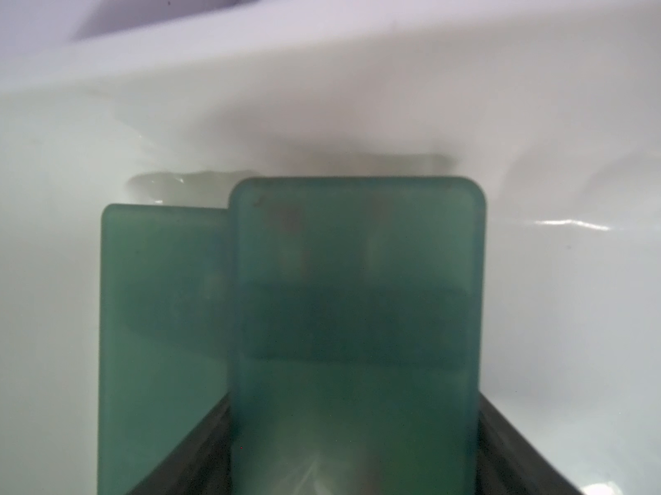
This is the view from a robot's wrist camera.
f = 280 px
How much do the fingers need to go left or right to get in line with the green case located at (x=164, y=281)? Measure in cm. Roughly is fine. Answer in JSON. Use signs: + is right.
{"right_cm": -8}
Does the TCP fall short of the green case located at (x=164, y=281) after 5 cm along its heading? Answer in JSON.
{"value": false}
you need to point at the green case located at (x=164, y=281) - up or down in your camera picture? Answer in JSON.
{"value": "up"}
